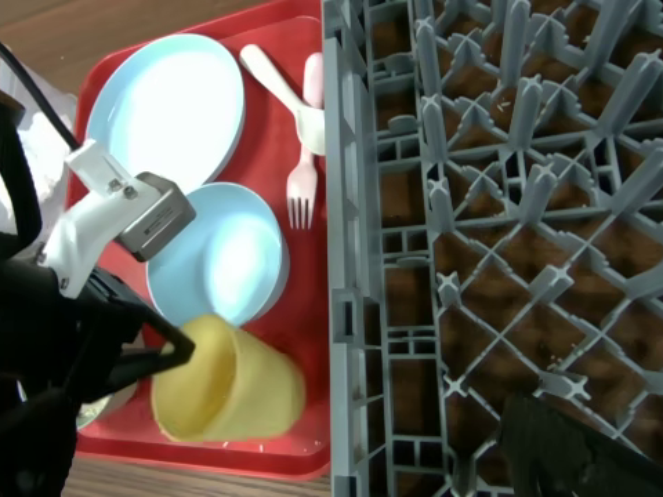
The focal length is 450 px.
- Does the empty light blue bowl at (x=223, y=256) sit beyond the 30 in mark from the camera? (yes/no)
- no
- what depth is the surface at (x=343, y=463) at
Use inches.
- about 8.8 in
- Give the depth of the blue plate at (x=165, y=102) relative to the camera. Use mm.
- about 441 mm
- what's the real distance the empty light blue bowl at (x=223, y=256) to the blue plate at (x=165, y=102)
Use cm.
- about 18.3 cm
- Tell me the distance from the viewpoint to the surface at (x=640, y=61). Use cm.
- about 23.9 cm
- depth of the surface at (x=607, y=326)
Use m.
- about 0.284 m
